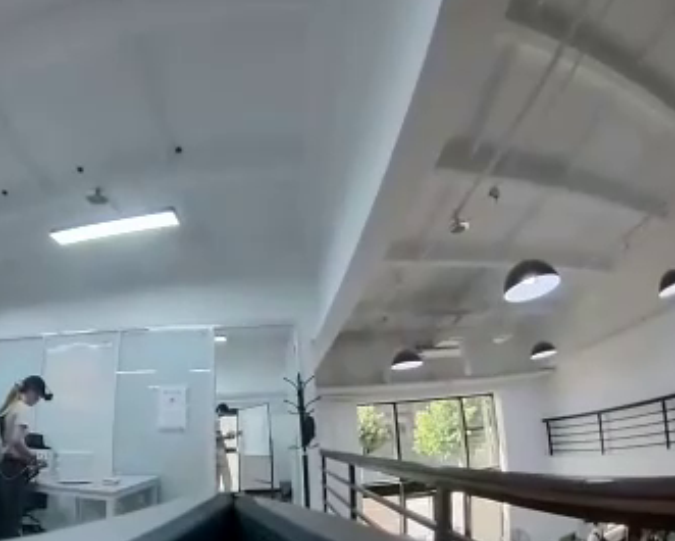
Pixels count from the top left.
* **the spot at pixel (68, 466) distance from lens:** 1.5 metres
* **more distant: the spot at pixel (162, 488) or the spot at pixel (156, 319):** the spot at pixel (156, 319)
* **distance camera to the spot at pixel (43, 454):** 1.5 metres
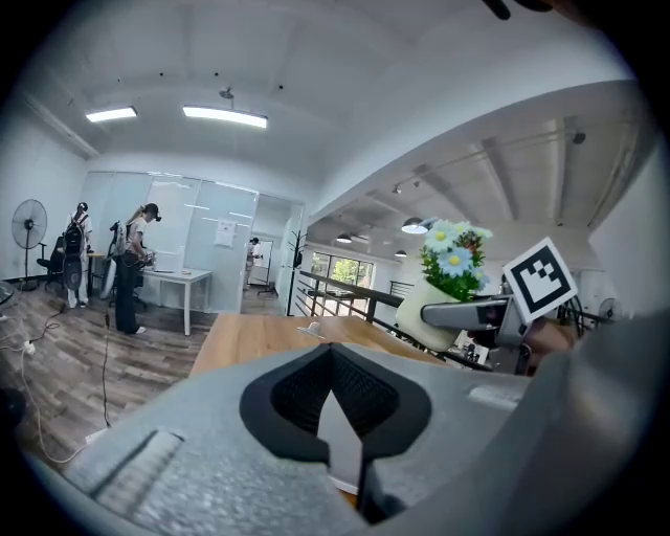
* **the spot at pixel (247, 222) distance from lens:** 2.8 metres
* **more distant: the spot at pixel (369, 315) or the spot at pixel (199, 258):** the spot at pixel (199, 258)
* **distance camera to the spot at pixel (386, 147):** 1.4 metres
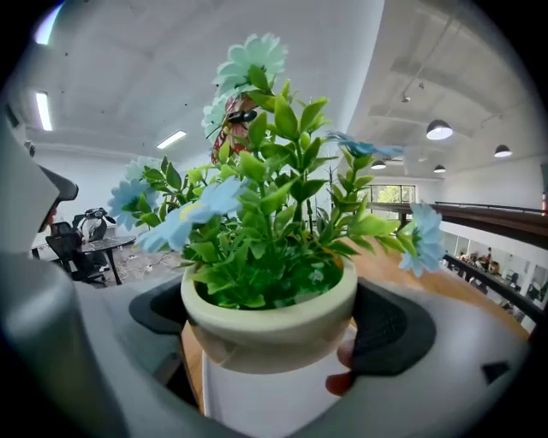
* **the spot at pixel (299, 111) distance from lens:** 2.7 metres
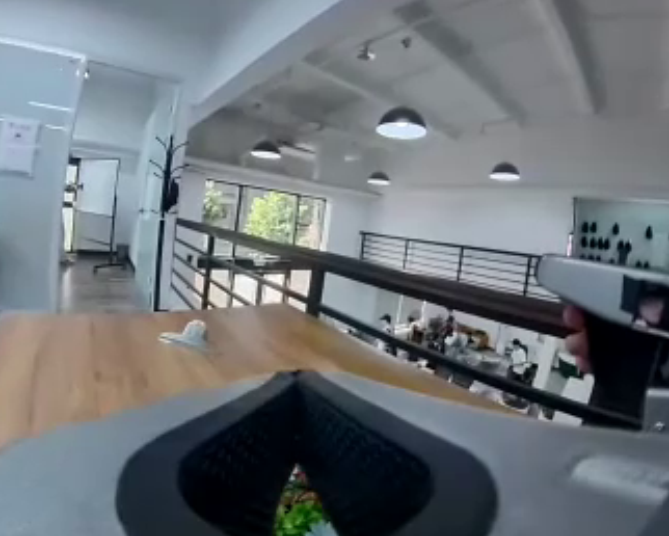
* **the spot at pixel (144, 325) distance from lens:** 0.8 metres
